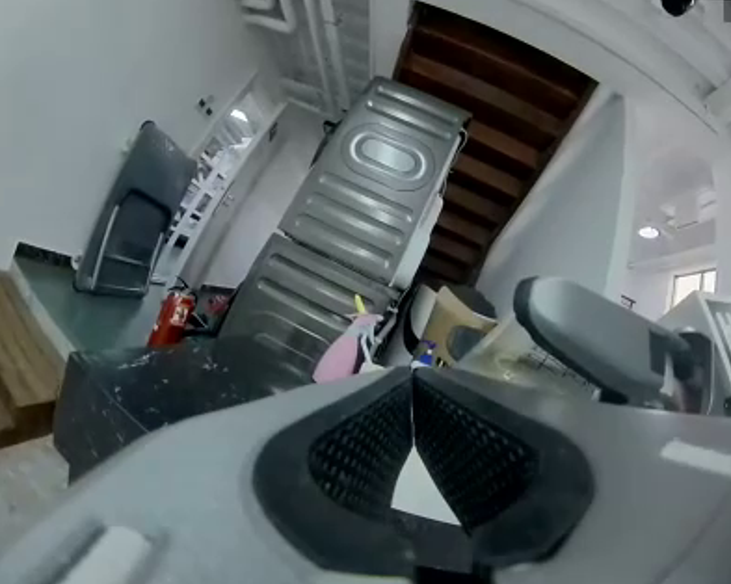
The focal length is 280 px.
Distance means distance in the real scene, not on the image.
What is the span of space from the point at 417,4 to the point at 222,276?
3251 millimetres

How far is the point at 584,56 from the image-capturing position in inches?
34.54

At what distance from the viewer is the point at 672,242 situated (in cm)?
185.7

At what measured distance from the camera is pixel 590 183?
3.928ft

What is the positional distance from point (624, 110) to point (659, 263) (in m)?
2.42

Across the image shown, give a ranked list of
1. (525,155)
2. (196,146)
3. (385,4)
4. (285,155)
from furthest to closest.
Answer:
(285,155), (196,146), (525,155), (385,4)

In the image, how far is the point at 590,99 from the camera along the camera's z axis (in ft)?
3.76

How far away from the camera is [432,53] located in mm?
1408

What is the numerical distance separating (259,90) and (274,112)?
403mm

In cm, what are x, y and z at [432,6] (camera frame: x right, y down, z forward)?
(37.2, -184.8, 120.8)

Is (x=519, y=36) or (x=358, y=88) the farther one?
(x=358, y=88)

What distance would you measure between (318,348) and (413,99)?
3.654 feet

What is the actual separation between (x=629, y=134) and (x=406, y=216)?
133.5 centimetres

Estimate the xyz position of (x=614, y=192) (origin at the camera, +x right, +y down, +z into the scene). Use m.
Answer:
(1.200, -0.435, 0.973)

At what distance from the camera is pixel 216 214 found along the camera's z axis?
7.544 ft

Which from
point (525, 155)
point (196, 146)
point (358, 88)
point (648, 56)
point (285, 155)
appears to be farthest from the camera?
point (285, 155)

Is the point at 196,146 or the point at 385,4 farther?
the point at 196,146

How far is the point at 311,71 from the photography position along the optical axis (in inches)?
87.99

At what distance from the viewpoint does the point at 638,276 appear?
8.391ft

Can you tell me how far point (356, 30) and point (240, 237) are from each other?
98.05 inches

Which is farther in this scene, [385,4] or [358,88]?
[358,88]

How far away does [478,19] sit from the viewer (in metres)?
1.01

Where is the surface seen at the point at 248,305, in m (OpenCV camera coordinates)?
(-0.437, 0.060, 1.051)
